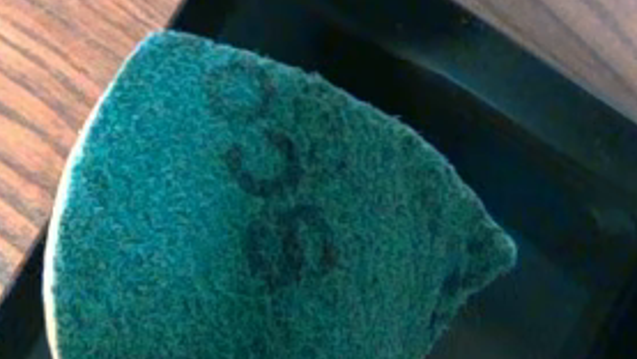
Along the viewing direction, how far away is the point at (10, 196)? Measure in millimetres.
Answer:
232 millimetres
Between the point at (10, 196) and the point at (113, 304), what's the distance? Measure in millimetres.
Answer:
174 millimetres
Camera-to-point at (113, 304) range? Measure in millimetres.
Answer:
77 millimetres
